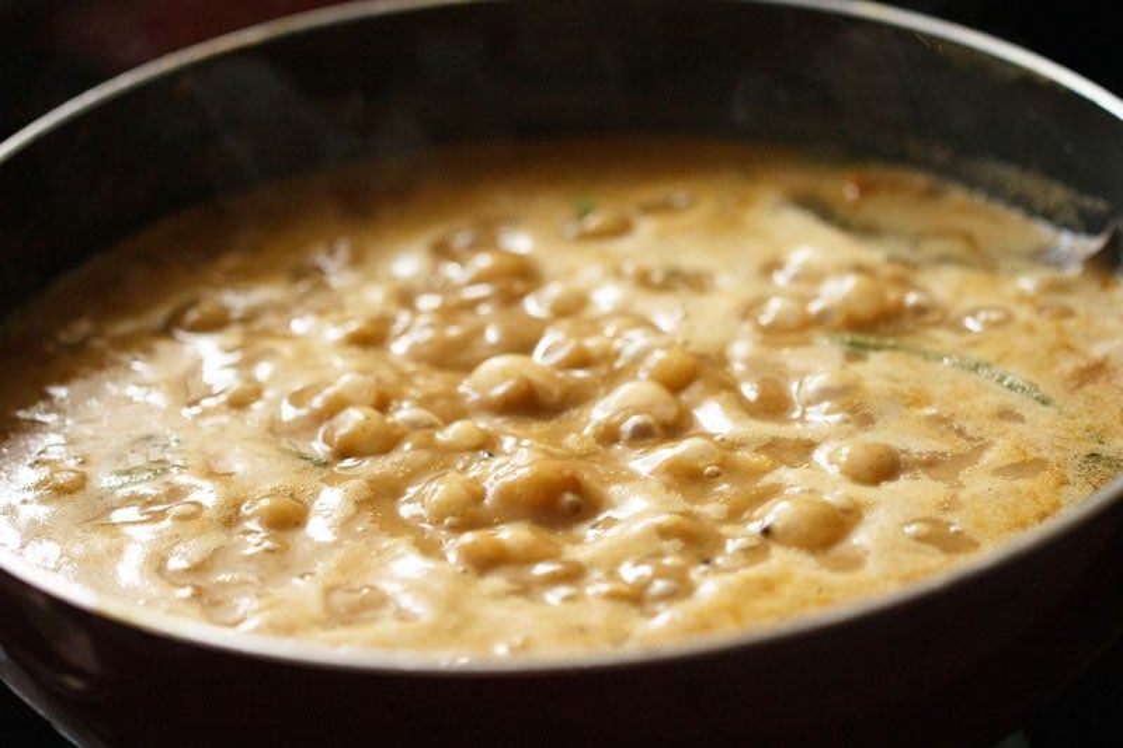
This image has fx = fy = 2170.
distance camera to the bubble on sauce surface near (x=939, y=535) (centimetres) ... 34
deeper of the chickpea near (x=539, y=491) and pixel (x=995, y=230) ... pixel (x=995, y=230)
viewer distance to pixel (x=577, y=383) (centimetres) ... 38
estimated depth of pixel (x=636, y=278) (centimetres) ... 42
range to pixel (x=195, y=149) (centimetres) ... 45
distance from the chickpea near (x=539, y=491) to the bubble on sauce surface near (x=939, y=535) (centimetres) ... 6
